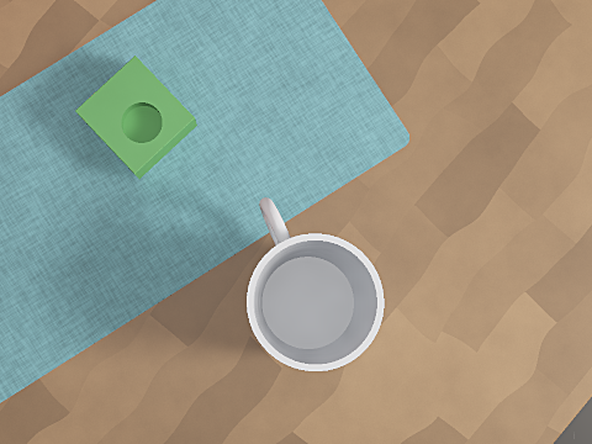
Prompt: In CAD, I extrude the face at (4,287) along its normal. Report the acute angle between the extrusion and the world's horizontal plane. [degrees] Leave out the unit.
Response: 90

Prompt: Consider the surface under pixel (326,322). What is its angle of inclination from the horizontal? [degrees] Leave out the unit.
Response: 0

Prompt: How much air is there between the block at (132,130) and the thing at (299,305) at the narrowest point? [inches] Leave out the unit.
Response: 3.5

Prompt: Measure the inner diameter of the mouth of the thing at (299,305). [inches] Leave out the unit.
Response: 3.5

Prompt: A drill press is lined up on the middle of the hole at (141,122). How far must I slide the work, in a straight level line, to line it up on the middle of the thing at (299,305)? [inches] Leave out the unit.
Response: 7.8

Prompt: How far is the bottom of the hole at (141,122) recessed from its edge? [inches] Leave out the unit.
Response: 0.6

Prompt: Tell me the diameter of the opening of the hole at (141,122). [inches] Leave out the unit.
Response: 1.3

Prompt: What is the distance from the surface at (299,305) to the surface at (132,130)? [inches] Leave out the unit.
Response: 7.8

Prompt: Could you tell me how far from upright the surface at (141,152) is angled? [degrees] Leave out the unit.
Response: 90

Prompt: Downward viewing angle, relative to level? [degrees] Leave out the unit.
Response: 85

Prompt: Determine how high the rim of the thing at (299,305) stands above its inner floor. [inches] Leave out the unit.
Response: 3.9

